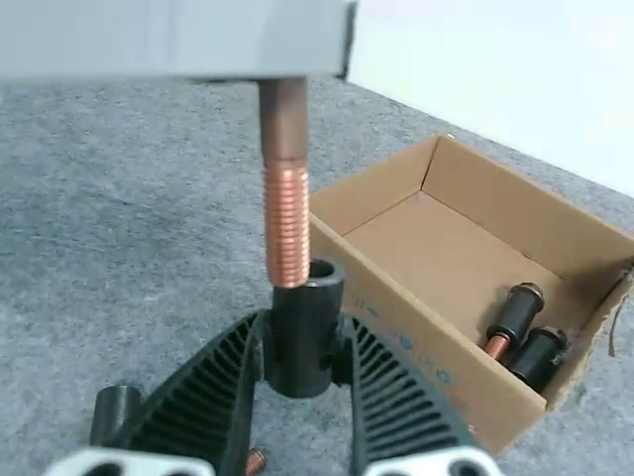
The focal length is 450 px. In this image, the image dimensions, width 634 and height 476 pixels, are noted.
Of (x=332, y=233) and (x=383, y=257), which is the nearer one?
(x=332, y=233)

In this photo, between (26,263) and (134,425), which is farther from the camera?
(26,263)

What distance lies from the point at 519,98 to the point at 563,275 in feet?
0.656

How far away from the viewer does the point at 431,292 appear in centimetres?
28.0

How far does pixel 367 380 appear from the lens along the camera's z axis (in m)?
0.098

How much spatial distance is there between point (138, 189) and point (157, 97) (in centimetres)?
14.8

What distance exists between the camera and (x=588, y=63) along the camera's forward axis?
381 millimetres

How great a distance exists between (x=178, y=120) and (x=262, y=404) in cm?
28.0

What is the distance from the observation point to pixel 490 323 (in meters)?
0.267

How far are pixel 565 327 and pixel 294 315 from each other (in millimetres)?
225

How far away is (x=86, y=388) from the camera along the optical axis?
0.677 ft

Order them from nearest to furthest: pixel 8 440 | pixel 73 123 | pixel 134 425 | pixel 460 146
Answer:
pixel 134 425
pixel 8 440
pixel 460 146
pixel 73 123

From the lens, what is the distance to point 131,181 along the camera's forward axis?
0.324 m

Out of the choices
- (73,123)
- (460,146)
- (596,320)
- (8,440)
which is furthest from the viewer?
(73,123)

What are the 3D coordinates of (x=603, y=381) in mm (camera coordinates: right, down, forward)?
(152, 79, 248)

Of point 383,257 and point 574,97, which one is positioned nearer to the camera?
point 383,257

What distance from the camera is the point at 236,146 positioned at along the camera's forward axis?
0.380 m

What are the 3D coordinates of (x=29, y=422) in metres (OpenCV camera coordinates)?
(-0.129, 0.079, 0.191)

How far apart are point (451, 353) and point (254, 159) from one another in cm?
23.7

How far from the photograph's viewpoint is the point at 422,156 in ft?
1.082

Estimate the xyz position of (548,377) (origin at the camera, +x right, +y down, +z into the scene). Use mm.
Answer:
(112, 71, 229)

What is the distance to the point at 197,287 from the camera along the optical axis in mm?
260

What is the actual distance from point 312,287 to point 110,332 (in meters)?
0.165
